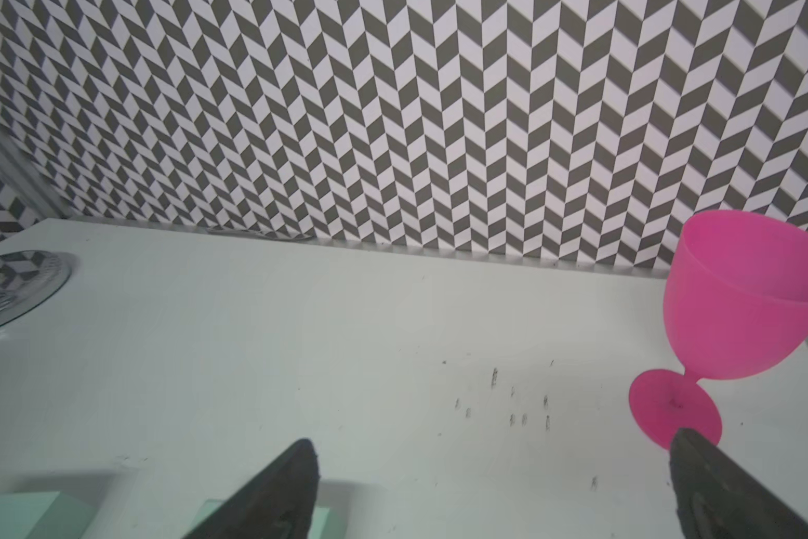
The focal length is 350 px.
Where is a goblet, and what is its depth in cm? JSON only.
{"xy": [746, 303], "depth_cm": 18.8}
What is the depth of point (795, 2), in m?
0.299
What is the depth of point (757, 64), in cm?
32.8
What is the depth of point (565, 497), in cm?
26.7
